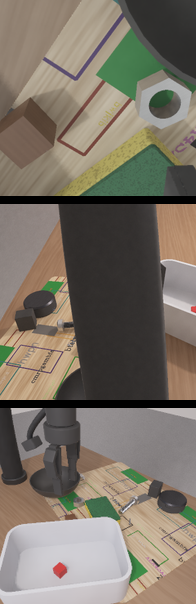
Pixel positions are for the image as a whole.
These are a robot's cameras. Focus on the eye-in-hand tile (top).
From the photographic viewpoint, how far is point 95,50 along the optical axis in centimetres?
20.0

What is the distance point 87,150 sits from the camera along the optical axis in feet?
0.76

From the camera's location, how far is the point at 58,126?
0.22 metres

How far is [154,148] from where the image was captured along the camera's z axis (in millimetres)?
200

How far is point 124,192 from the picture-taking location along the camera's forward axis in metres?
0.21

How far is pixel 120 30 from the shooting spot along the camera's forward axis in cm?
19.5

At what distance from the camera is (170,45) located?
166mm
